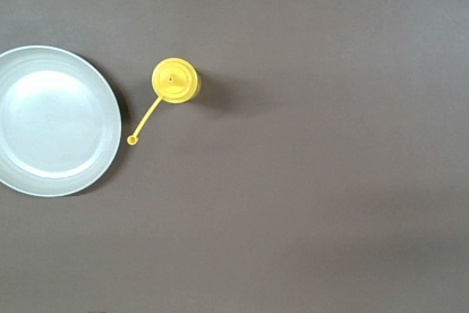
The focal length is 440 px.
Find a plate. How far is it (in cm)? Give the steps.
Position in the image: (41, 110)
Edge pixels: (43, 45), (43, 195)
Size in the image = 195 - 45 = 150 px
Real size ≈ 19.7 cm
Distance from the camera = focal length · real size / size in the image = 440 · 19.7 / 150 = 57.8 cm
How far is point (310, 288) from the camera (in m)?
0.664
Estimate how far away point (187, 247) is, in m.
0.639
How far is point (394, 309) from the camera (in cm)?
68.0
